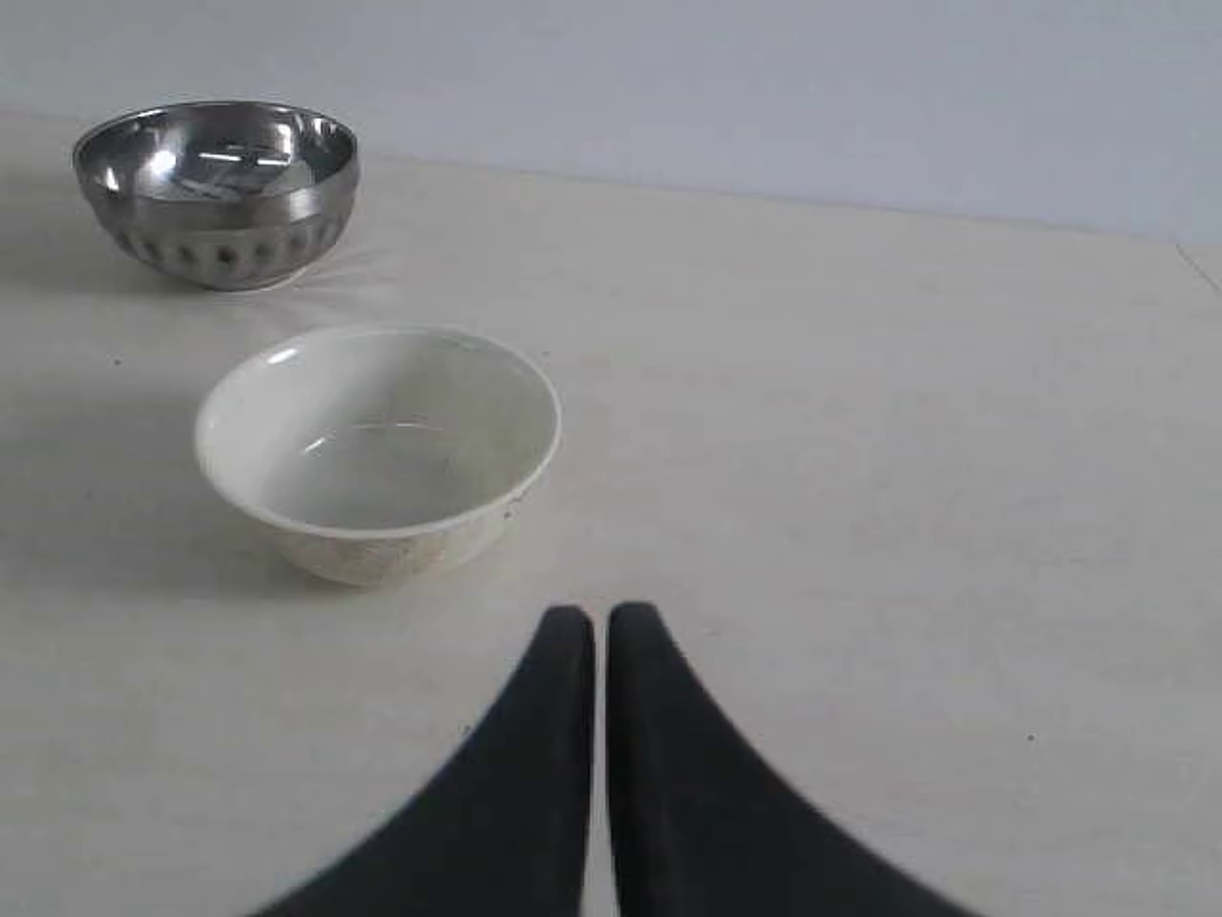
Measured from the camera, the white bowl is 40 cm away.
A gripper closing on the white bowl needs an opening of about 12 cm.
